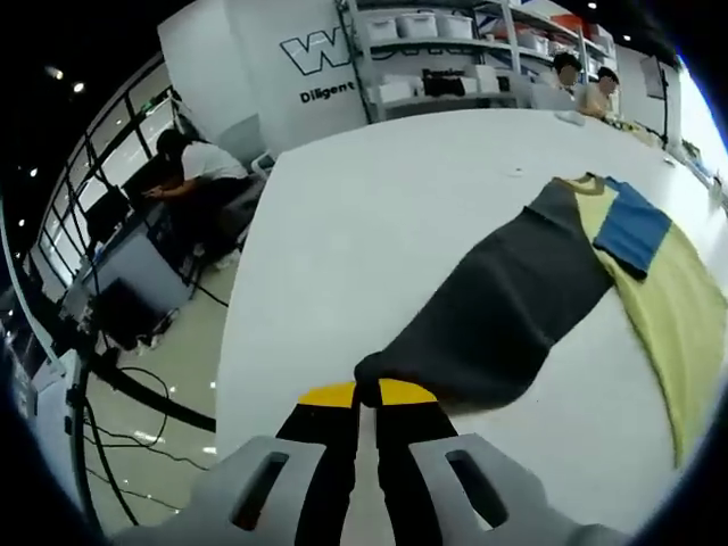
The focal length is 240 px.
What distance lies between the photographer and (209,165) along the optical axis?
1.252 meters

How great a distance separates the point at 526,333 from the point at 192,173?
5.905 ft

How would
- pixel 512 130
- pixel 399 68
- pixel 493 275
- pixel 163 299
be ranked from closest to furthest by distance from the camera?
pixel 493 275
pixel 512 130
pixel 163 299
pixel 399 68

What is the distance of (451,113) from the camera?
0.731 metres

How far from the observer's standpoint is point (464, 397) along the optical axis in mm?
137

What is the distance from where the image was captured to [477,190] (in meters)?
0.309

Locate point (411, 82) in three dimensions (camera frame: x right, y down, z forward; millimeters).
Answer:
(341, -1559, 1500)

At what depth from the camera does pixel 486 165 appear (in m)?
0.361

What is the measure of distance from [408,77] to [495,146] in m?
1.764

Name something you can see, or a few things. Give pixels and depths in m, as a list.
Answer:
- grey sleeve (512,307): 0.165 m

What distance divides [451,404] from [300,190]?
43.4cm

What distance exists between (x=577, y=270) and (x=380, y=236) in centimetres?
22.5

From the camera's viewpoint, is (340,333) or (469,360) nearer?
(469,360)

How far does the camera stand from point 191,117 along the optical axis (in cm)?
130.3

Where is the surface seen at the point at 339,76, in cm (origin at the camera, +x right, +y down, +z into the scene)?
(-28.8, -189.2, 174.6)

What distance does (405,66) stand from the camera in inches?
69.71

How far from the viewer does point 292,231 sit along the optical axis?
1.097 feet

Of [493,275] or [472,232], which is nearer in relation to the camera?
[493,275]
